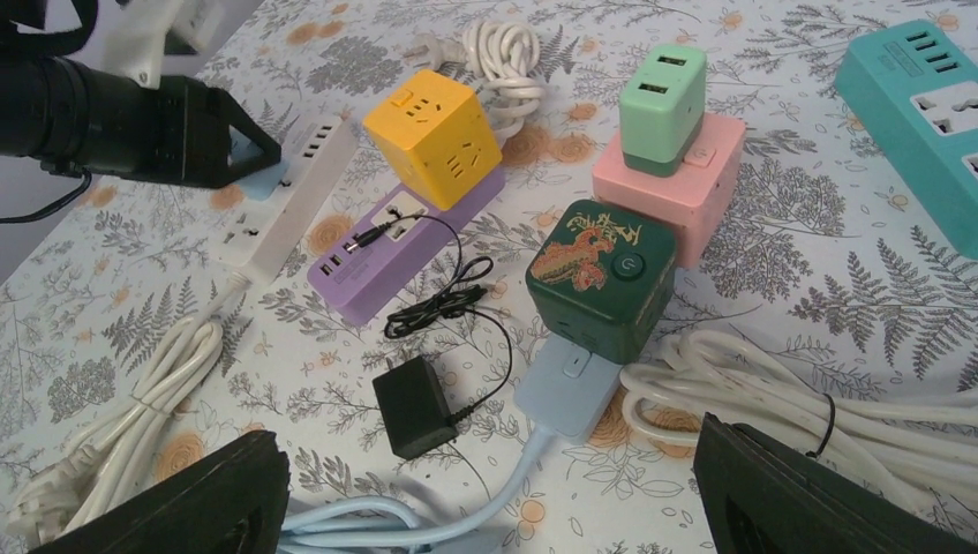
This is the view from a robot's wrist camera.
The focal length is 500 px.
Question: From the camera's view, which way should the dark green cube at pixel x=602, y=266 be slid if it is meant to get closer to the white power strip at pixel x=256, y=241 sideways: left or right?
Answer: left

Question: Suppose someone mistakenly exchanged the positions of the dark green cube at pixel x=602, y=266 and the white power strip. Would the dark green cube at pixel x=602, y=266 end up on the right or left of the white power strip from this camera's view?
Answer: left

Question: If the white power strip and the dark green cube at pixel x=602, y=266 were slid sideways until both sat on one line of sight from the camera, which would be hidden behind the other, the dark green cube at pixel x=602, y=266 or the white power strip?
Answer: the white power strip

